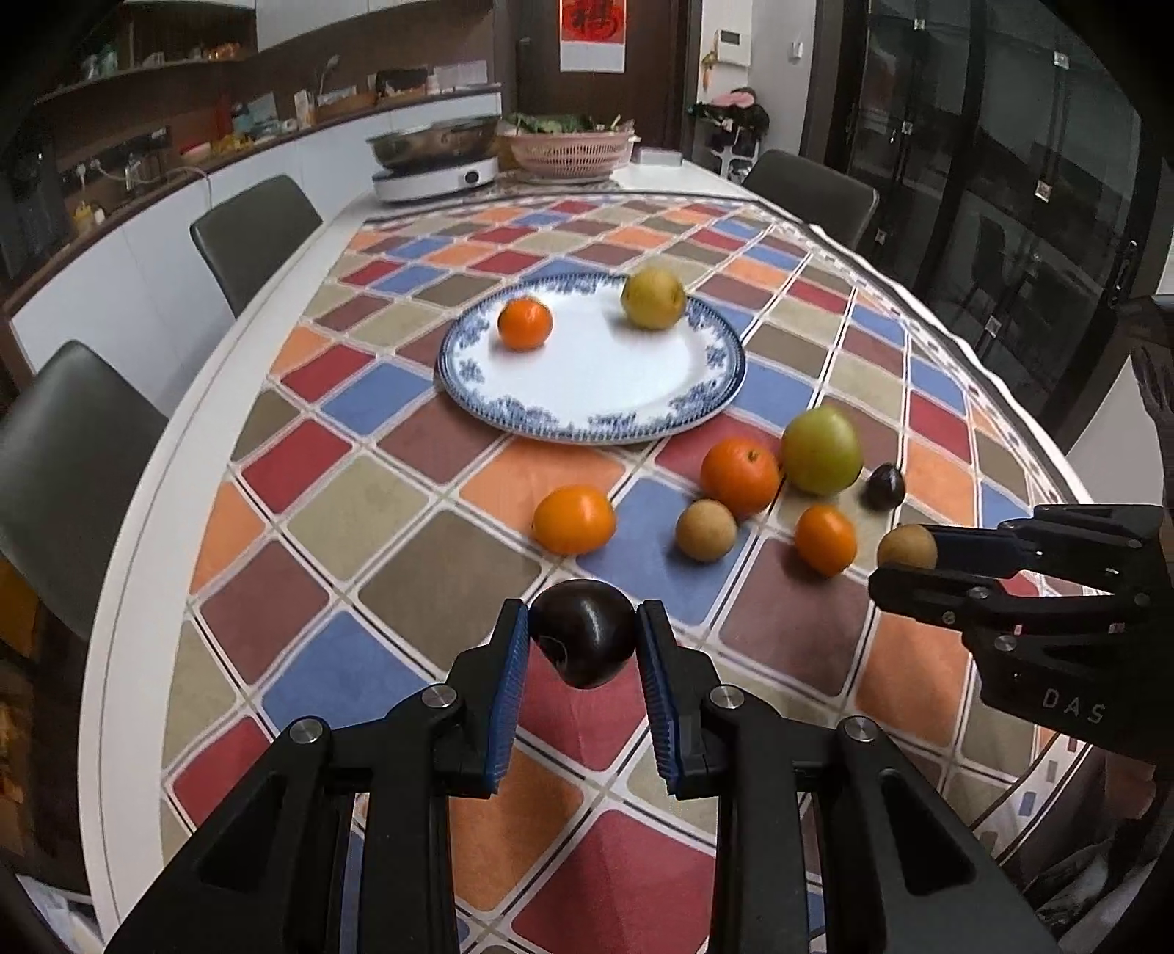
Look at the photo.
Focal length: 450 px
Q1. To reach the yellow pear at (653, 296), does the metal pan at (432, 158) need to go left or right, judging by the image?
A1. right

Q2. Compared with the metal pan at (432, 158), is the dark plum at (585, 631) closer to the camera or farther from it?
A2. closer

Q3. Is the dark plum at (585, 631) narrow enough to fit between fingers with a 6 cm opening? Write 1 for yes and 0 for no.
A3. 1

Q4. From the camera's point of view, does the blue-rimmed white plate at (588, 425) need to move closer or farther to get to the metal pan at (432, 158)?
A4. farther

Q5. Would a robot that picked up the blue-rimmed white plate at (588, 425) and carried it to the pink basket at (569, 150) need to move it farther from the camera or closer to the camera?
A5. farther

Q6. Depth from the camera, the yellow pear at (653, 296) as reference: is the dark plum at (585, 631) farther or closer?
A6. closer

